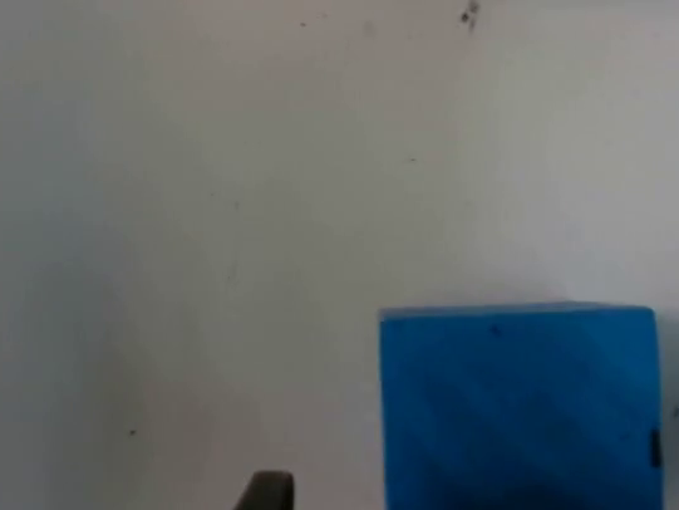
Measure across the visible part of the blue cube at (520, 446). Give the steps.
True size ≈ 4.8 cm
Edges: (384, 450), (659, 443)
Size in pixels = √((659 − 384)² + (450 − 443)²) = 275 px
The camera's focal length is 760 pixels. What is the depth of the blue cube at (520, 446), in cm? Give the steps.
Depth = focal length × true size / size in pixels = 760 × 4.8 / 275 = 13.3 cm
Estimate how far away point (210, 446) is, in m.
0.193
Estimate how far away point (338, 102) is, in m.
0.192
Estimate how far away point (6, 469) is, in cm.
19.7
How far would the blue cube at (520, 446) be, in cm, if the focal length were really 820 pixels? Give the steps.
Depth = focal length × true size / size in pixels = 820 × 4.8 / 275 = 14.3 cm
